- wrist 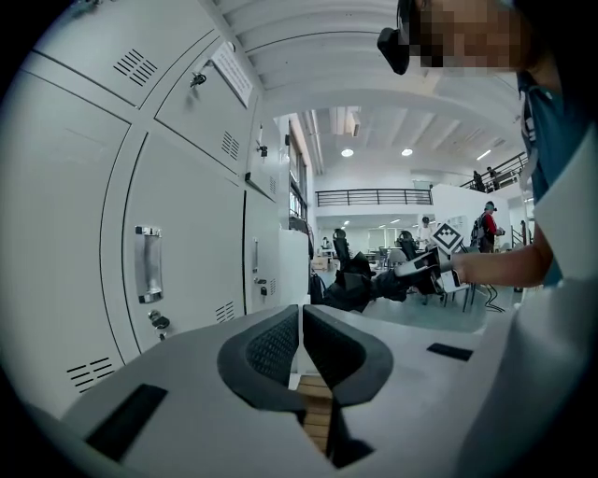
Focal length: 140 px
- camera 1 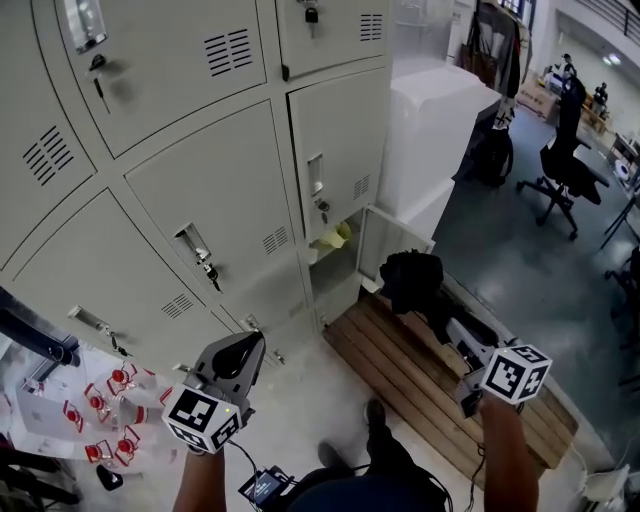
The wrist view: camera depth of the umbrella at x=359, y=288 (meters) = 0.34
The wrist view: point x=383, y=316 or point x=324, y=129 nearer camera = point x=383, y=316
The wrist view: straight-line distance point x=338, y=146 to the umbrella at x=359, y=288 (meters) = 6.81
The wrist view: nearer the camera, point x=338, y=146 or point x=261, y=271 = point x=261, y=271
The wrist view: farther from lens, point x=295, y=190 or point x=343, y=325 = point x=295, y=190
